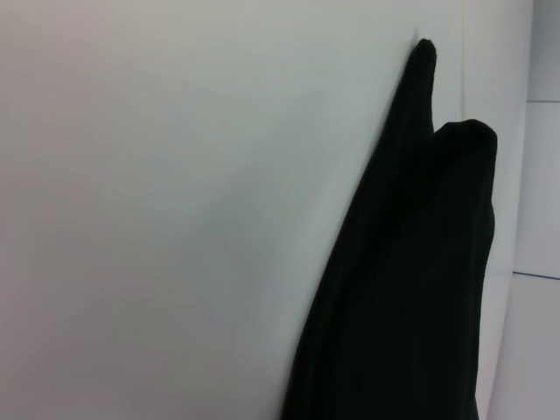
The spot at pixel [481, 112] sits 459 millimetres from the camera.
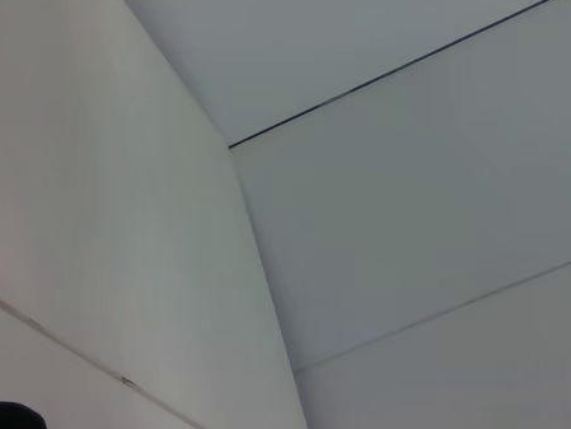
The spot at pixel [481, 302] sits 972 millimetres from the camera.
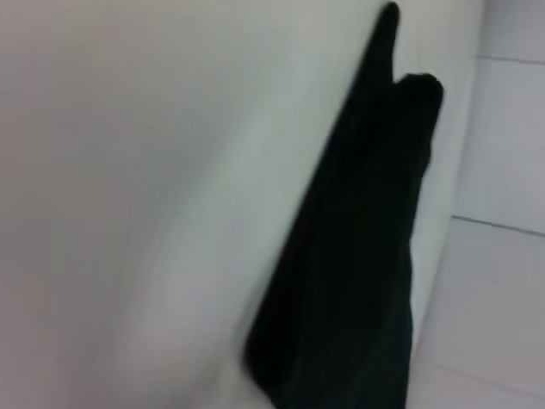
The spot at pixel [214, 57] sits 143 millimetres from the camera.
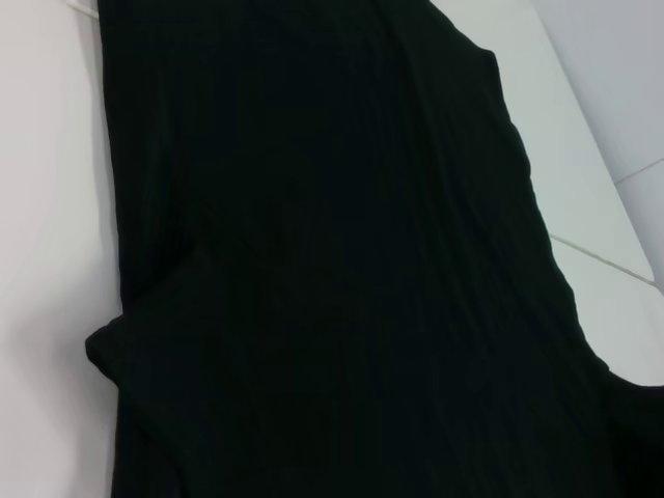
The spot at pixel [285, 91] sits 419 millimetres from the camera.
